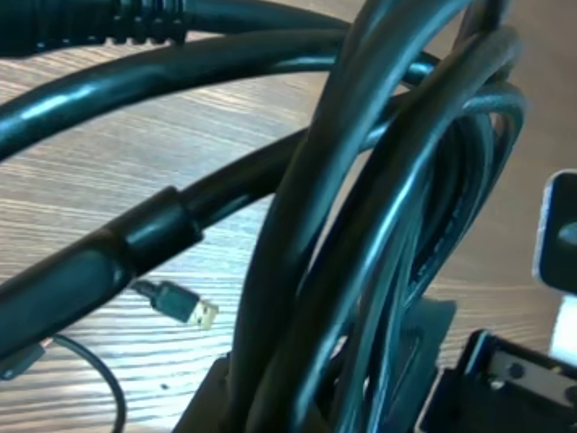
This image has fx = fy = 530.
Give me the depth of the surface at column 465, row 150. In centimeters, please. Around 11.9 cm
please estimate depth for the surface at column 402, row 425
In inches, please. Around 7.6 in
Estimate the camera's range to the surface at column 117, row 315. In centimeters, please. Around 34.2 cm
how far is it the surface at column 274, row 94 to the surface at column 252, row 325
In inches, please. Around 13.7 in
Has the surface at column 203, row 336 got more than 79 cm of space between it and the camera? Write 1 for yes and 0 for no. 0
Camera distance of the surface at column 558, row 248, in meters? Around 0.176 m
